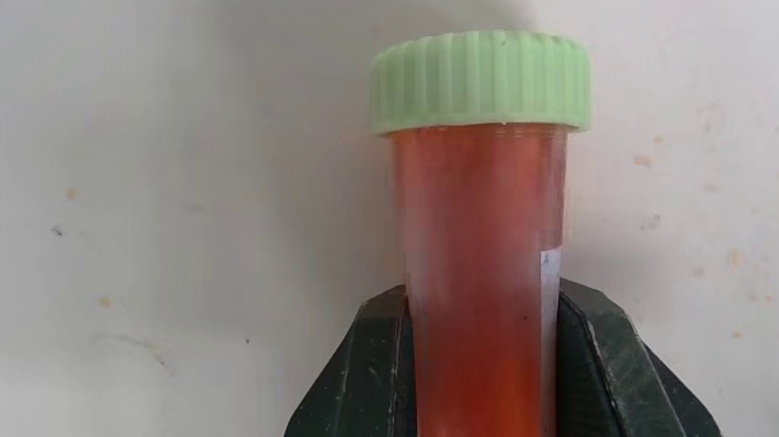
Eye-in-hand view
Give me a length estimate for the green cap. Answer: ~0.033 m
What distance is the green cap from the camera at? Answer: ~0.071 m
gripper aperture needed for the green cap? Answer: ~0.012 m
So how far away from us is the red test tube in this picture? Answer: ~0.078 m
